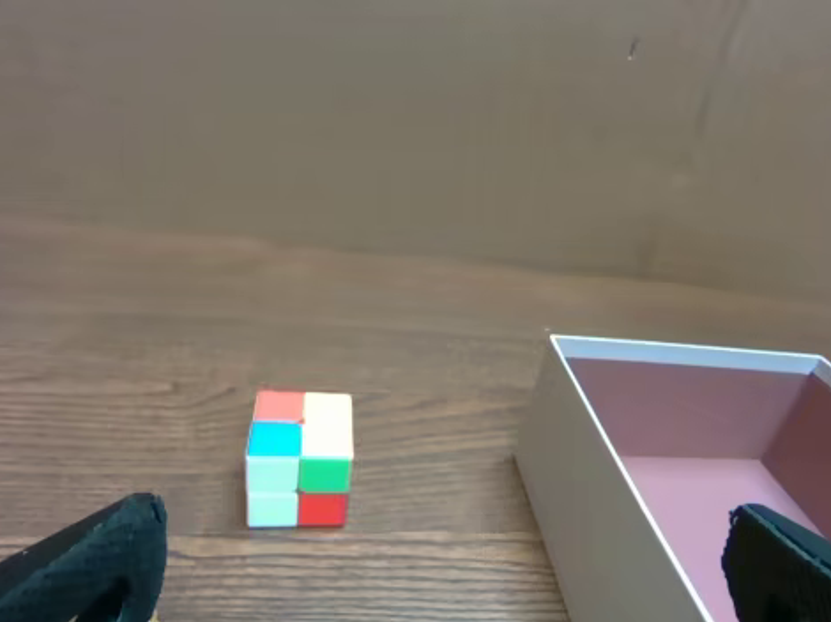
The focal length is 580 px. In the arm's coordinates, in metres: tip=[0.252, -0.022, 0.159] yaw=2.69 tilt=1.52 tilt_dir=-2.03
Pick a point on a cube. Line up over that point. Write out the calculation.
Cube: at (299, 440)
Spot straight below the gripper: below the picture
Gap right in the picture ≈ -0.050 m
Gap up in the picture ≈ 0.147 m
Picture right, in the arm's axes = (cos(yaw), sin(yaw)) = (cos(2.69), sin(2.69)) = (-0.900, 0.436)
Picture up, in the arm's axes = (-sin(yaw), cos(yaw)) = (-0.436, -0.900)
Move = gap right × picture right + gap up × picture up = -0.050 × (-0.900, 0.436) + 0.147 × (-0.436, -0.900) = (-0.019, -0.154) m
New position = tip + move = (0.252, -0.022) + (-0.019, -0.154) = (0.233, -0.176) m
Length of the move = √((-0.019)² + (-0.154)²) = 0.155 m
Lined up before the move (within 0.02 m)? 0.155 ≥ 0.02, so no
